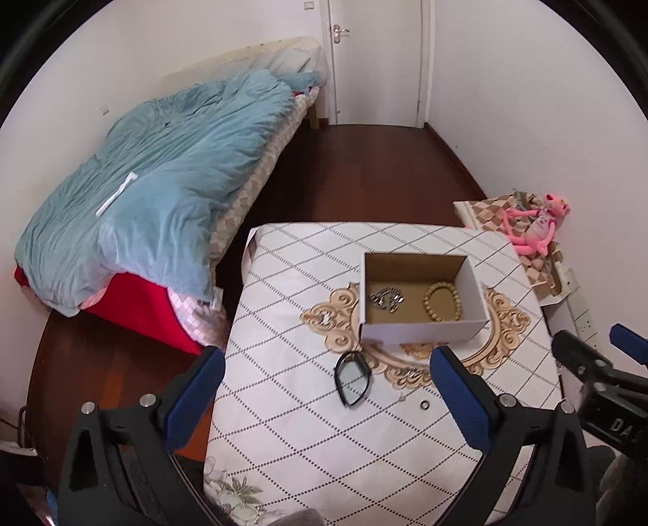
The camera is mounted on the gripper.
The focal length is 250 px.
**Question:** The surface at (x=353, y=191) and the open cardboard box at (x=421, y=334): which one is nearer to the camera? Answer in JSON.
**Answer:** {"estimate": "open cardboard box at (x=421, y=334)"}

**Question:** what depth is the surface at (x=346, y=138) at
[centimeters] Answer in JSON.
**Answer:** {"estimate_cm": 189.6}

**Question:** How far away does the surface at (x=410, y=427) sit from the point where this was shot? [centimeters] Answer in JSON.
**Answer:** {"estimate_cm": 27.6}

**Question:** Which lies at the greater depth: the black watch at (x=351, y=378) or the blue quilt at (x=150, y=190)? Answer in JSON.
**Answer:** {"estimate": "blue quilt"}

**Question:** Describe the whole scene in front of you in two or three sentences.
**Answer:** A table with a white, diamond-patterned cover stands in a room with white walls and a dark reddish-brown floor, and on it are an open box with jewellery inside, a black watch-like item and some tiny ring-like pieces. A bed with a rumpled blue cover is on the left, a closed white door is at the back, and a pink toy sits on the right. Black gripper arms with blue pads reach in from both sides.

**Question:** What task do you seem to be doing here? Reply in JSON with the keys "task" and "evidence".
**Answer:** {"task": "probably putting small accessories into an open box", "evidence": "two jewellery items are in the box, while a black watch-like item and small ring-like pieces lie on the table near your grippers"}

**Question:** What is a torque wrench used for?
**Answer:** It tightens a bolt or nut to a set amount of torque.

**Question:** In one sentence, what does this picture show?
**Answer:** A bedroom with a table in front of you, holding an open box of jewellery and a few loose accessories, with your two dark grippers on either side.

